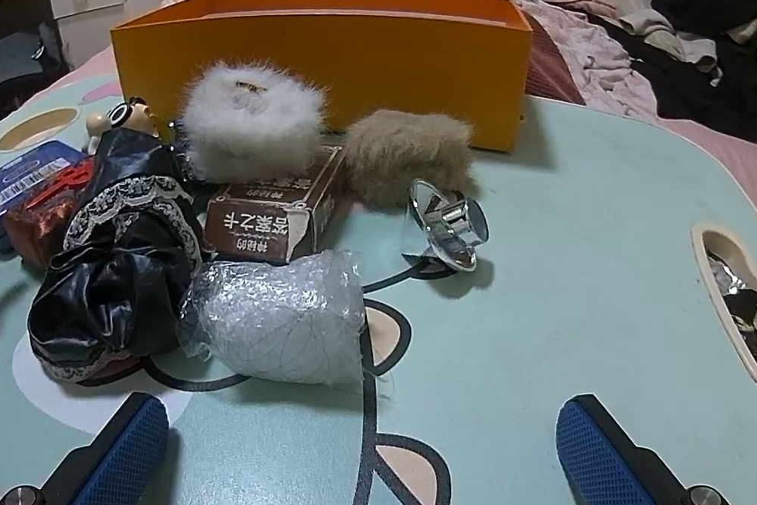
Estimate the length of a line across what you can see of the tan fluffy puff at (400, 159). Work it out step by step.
Real span ≈ 5.2 cm
Opposite edges: (344, 160), (471, 158)
Apparent span = √((471 - 344)² + (160 - 158)²) = 127 px
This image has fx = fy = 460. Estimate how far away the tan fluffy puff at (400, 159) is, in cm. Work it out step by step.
Depth = focal length × real span / apparent span = 460 × 5.2 / 127 = 18.8 cm
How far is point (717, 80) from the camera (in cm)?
78.9
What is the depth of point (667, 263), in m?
0.160
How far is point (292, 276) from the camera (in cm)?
11.1
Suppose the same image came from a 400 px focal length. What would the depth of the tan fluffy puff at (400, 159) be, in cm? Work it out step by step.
Depth = focal length × real span / apparent span = 400 × 5.2 / 127 = 16.4 cm
